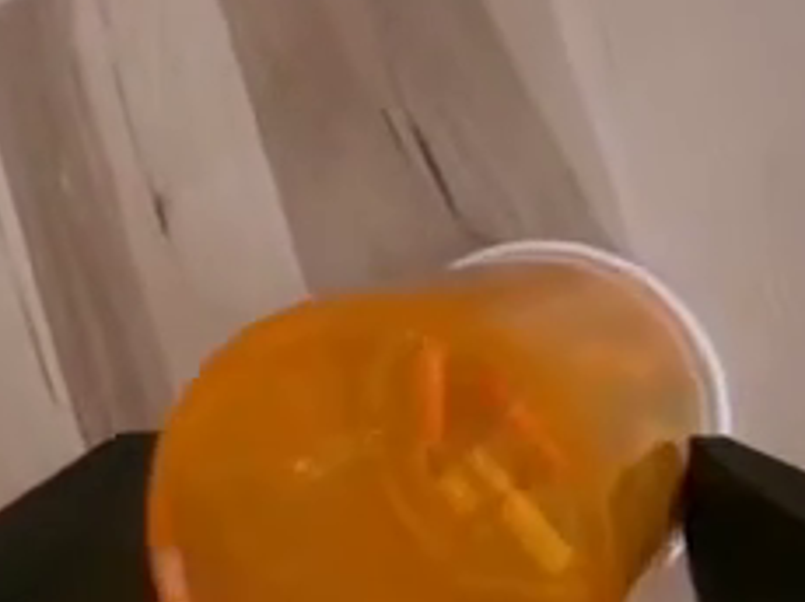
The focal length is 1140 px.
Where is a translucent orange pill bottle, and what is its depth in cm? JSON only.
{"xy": [425, 439], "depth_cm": 8.6}
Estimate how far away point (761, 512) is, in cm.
9.0
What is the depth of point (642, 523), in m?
0.095
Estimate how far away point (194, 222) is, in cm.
16.7
